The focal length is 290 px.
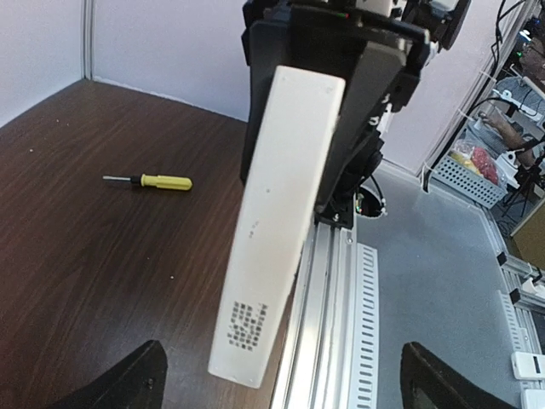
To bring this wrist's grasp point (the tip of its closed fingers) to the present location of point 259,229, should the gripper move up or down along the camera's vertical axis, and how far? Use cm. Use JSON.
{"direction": "up", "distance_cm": 4.6}

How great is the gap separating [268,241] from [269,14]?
0.372 feet

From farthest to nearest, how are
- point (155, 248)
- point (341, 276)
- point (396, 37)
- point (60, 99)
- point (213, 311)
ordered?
point (60, 99) → point (341, 276) → point (155, 248) → point (213, 311) → point (396, 37)

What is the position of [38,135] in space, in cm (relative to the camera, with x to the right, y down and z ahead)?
(-49.8, -16.0, 43.4)

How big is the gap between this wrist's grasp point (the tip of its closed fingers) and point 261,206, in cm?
6.0

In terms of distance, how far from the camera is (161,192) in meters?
0.428

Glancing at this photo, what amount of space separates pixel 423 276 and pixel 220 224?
0.354 metres

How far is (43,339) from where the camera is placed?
223mm

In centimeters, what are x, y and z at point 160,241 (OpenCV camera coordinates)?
(-16.2, 3.9, 36.6)

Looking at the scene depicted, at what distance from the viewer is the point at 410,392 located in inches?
3.19

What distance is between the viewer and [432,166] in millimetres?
666

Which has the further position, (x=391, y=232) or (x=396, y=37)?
(x=391, y=232)

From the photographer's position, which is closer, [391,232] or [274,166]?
[274,166]

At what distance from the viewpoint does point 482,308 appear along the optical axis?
437 mm

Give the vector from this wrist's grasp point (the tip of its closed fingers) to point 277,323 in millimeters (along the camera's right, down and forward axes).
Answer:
(-2, -4, 28)

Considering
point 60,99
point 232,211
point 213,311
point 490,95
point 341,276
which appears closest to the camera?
point 213,311

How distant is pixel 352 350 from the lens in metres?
0.327

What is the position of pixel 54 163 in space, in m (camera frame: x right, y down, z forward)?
(-0.402, -0.088, 0.399)

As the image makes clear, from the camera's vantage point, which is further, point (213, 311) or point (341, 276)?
point (341, 276)

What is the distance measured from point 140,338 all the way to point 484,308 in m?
0.578

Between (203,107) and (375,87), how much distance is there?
2.220 ft

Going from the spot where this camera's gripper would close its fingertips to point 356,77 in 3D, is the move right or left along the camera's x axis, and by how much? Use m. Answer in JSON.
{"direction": "right", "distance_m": 0.032}

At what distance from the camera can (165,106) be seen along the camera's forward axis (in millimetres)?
619

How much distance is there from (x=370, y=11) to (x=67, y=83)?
0.852 metres

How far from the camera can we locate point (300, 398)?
27.1 cm

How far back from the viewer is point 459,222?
618mm

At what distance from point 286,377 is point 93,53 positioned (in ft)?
3.042
